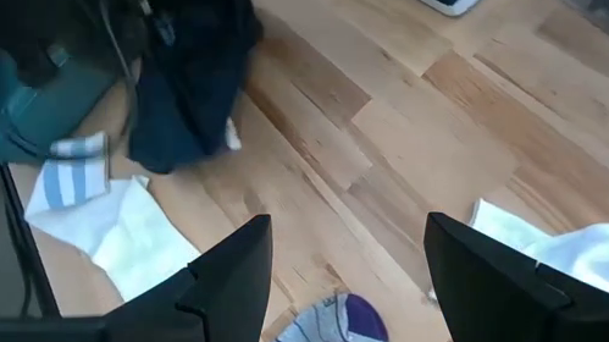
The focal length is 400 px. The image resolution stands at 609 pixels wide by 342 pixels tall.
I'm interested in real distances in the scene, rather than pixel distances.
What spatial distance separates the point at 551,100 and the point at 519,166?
6.1 cm

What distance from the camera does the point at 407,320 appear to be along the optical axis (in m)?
0.305

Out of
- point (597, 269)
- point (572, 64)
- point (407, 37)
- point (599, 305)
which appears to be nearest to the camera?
point (599, 305)

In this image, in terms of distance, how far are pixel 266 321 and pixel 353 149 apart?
0.171m

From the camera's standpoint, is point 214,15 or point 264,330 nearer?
point 264,330

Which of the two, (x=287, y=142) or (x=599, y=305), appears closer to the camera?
(x=599, y=305)

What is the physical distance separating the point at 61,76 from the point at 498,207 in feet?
1.570

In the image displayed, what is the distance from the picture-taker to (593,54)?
1.007ft

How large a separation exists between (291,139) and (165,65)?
14.8 centimetres

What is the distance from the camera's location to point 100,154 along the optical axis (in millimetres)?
484

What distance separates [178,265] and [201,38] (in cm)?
23.2

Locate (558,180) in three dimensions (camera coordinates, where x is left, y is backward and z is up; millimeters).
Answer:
(-193, -291, -7)

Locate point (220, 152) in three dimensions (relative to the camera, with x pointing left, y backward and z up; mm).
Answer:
(83, -393, 19)

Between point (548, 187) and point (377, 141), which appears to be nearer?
point (548, 187)

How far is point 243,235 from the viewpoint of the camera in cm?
9.0

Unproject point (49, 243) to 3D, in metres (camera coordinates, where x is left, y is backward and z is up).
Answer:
(0.304, -0.478, -0.086)

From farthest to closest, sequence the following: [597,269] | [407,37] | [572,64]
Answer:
[407,37], [572,64], [597,269]

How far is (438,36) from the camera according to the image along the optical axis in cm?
36.5

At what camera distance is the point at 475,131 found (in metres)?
0.326

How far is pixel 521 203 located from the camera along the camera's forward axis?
297mm

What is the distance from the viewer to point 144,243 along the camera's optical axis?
0.422m

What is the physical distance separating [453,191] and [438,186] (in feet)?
0.040

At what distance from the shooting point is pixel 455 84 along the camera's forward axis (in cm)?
34.4
